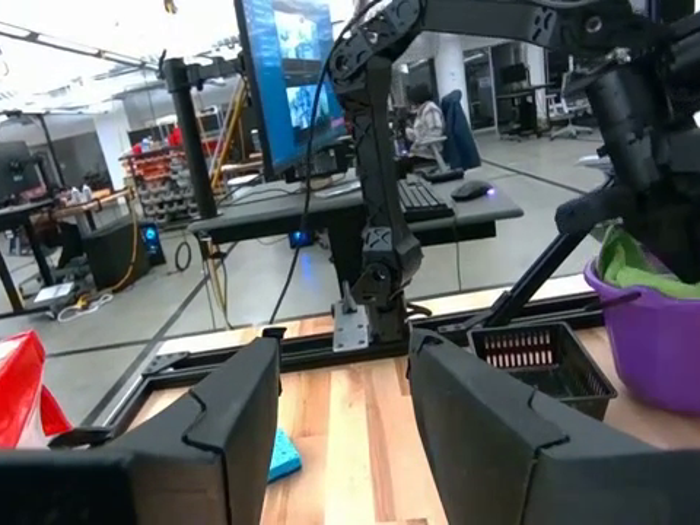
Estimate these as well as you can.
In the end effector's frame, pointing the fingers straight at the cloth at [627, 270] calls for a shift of 28.8 cm to the right and 9.5 cm down.
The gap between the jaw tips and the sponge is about 40.8 cm.
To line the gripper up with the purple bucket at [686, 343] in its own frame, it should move 31.1 cm to the right and 13.9 cm down.
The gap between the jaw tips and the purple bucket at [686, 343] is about 42.4 cm.
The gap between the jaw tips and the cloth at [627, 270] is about 43.3 cm.
